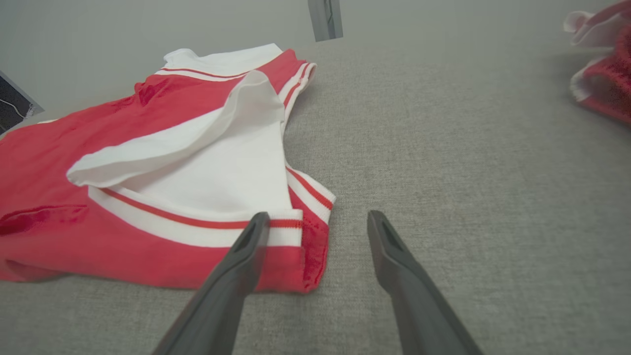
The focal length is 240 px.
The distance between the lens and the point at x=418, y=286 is 70 millimeters.
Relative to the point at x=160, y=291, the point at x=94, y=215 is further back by 24 millimeters.
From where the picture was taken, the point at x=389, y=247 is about 85 millimeters away.
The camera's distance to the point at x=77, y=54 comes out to 649 millimeters.
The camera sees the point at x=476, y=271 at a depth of 103 millimeters.
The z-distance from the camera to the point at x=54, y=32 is 604 millimeters.
